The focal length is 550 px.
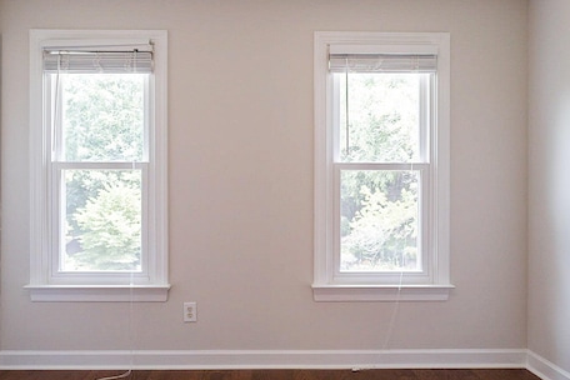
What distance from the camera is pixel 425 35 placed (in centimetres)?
353

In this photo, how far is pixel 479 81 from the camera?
140 inches

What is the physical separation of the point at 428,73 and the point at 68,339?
282 cm

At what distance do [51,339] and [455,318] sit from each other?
2.55 meters

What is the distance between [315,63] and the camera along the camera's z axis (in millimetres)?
3478

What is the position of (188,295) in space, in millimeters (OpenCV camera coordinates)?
(-609, 664, 3430)

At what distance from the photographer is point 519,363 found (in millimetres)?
3566

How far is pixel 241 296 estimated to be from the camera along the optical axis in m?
3.45

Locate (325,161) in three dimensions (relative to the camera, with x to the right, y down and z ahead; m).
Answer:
(0.25, -0.18, 3.47)

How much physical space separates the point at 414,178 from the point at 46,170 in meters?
2.32

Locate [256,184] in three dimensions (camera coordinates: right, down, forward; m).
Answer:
(-0.18, -0.03, 3.46)

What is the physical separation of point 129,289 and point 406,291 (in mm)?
1737

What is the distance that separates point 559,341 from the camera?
10.6 feet

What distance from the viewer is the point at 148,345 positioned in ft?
11.2

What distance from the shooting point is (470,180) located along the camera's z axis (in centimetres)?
355

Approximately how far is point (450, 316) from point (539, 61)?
1667mm

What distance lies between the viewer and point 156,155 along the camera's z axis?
340cm

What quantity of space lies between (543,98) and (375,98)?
39.0 inches
